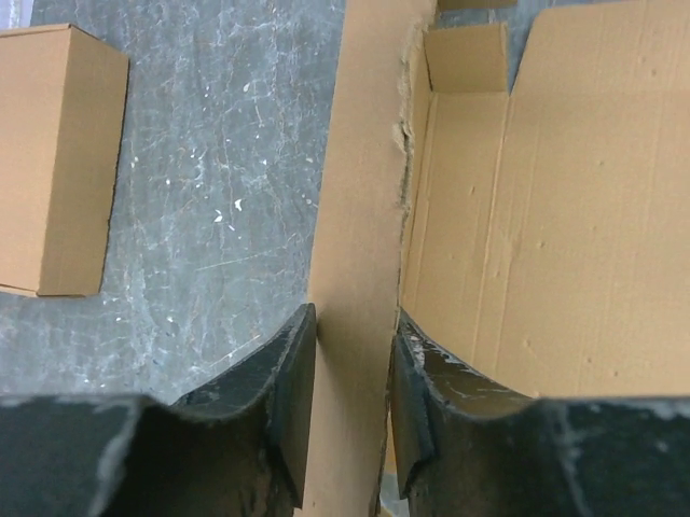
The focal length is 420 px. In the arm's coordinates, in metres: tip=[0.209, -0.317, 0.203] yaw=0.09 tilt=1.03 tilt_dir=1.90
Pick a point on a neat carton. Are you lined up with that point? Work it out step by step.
Neat carton: at (63, 80)
Spot straight below the gripper: (345, 312)
Error right in the picture ≈ -0.329 m
Error up in the picture ≈ 0.214 m
Picture right, in the arm's axes = (cos(yaw), sin(yaw)) = (cos(0.09), sin(0.09)) = (0.996, 0.090)
Picture up, in the arm's axes = (-sin(yaw), cos(yaw)) = (-0.090, 0.996)
Move = error right × picture right + error up × picture up = -0.329 × (0.996, 0.090) + 0.214 × (-0.090, 0.996) = (-0.347, 0.184) m
Goal = tip + move = (0.209, -0.317) + (-0.347, 0.184) = (-0.138, -0.133) m
Length of the move = √((-0.347)² + 0.184²) = 0.393 m
Lined up (within 0.02 m)? 0.393 ≥ 0.02, so no
